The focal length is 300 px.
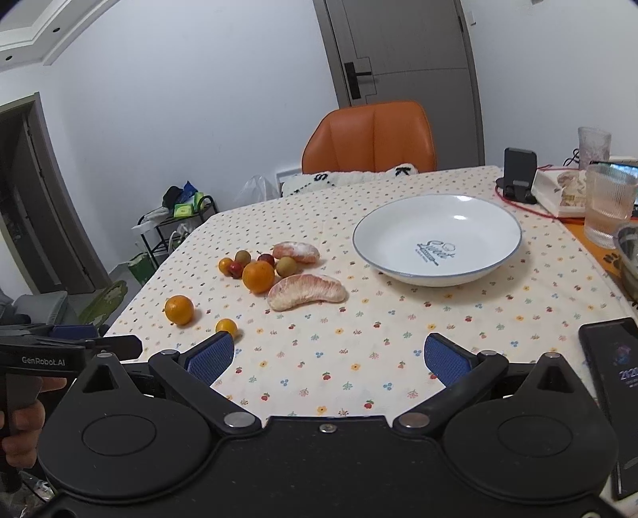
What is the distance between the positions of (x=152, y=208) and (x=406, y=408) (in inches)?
95.88

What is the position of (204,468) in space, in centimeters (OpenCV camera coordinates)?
(-2.2, 3.6, 4.0)

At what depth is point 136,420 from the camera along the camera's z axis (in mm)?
47

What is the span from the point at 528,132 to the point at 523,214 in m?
1.045

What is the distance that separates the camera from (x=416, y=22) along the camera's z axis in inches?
49.73

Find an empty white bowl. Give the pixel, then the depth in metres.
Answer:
[436, 236], 0.381 metres

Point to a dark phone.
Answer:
(614, 382)

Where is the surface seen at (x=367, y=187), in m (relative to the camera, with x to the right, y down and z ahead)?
(0.082, -0.162, 0.621)

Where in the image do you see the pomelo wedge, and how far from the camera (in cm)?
(306, 291), 33.1 cm

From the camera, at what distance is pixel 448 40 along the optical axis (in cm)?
129.9

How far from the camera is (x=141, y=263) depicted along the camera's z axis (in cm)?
194.1

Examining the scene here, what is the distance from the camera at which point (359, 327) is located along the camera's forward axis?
283 millimetres

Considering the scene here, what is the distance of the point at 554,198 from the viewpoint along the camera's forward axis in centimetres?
34.3

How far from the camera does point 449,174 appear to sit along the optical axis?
0.598 metres

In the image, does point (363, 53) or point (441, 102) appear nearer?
point (363, 53)

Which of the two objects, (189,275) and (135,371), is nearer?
(135,371)

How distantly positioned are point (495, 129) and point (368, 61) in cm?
83.2

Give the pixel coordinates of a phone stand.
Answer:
[518,173]

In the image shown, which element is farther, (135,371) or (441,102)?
(441,102)

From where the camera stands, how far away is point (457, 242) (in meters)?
0.359

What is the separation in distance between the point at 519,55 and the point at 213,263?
143.7cm
